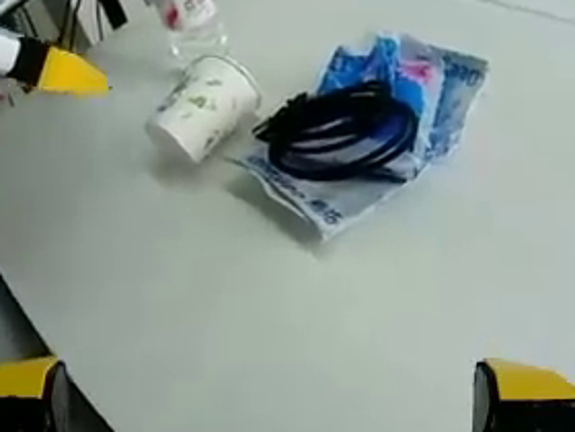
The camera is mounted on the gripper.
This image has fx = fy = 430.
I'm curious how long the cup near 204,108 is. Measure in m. I'd put the cup near 204,108 at 0.092 m.
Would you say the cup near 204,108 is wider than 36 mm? yes
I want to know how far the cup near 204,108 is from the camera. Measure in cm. It's roughly 33.3 cm from the lens.
